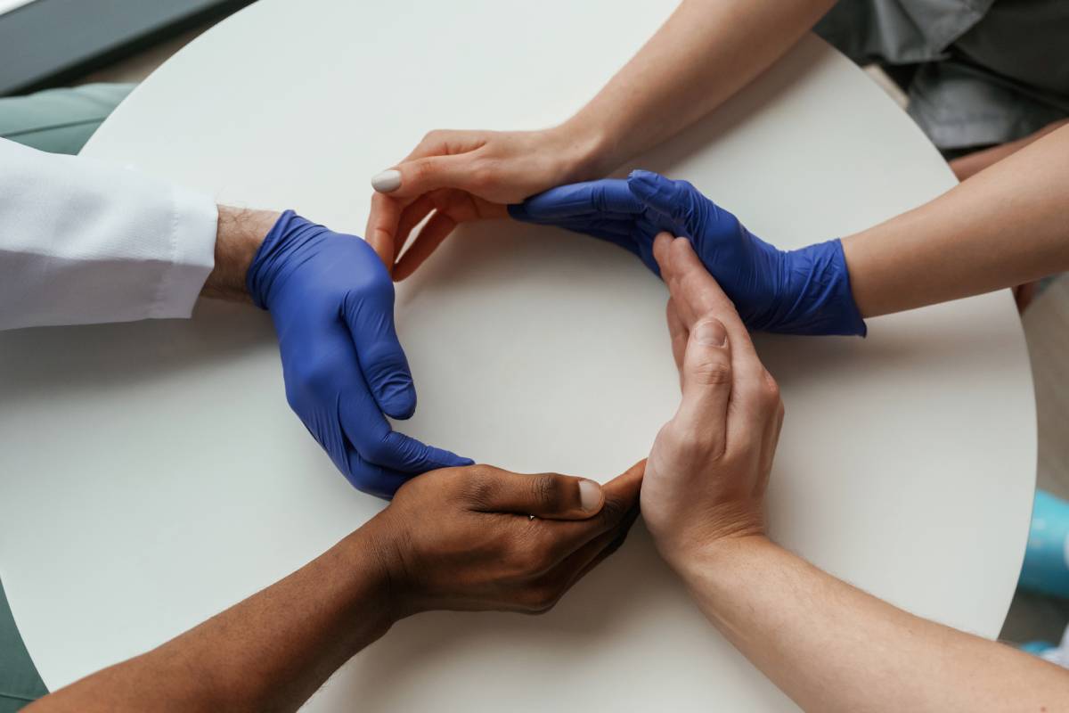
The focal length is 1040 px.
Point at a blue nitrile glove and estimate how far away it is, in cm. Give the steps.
Location: (717, 248)
Opposite edges: (531, 197), (859, 312)
Size in the image = √((859 − 531)² + (312 − 197)²) = 348 px
Actual size ≈ 20.5 cm
Depth = focal length × actual size / size in the image = 1040 × 20.5 / 348 = 61.3 cm
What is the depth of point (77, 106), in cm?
76.8
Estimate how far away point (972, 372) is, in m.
0.607
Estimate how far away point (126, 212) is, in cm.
60.6
